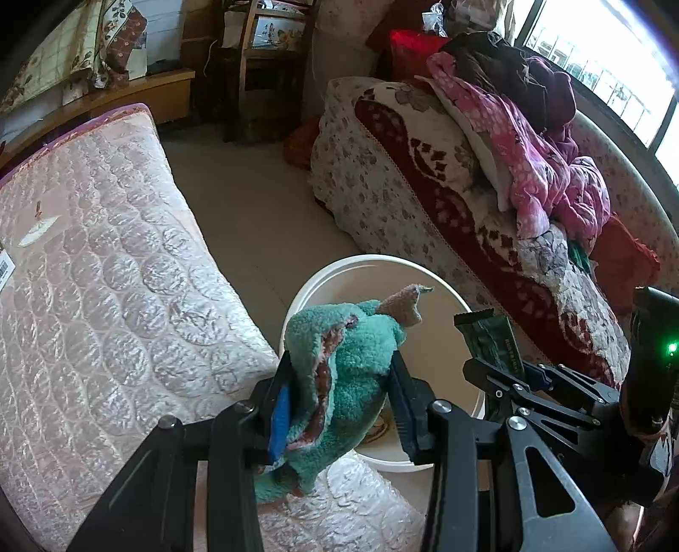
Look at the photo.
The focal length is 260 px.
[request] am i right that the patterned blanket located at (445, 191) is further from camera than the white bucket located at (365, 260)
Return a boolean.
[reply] True
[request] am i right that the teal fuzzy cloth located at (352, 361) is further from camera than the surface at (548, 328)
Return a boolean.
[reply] False
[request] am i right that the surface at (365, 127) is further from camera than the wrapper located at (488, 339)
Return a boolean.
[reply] True
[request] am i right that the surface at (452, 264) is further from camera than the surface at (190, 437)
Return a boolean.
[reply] True
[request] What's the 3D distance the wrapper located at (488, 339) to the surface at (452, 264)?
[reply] 420 mm.
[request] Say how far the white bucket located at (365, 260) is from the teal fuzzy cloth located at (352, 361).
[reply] 240 mm.
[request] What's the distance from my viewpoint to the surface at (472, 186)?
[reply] 497 mm.
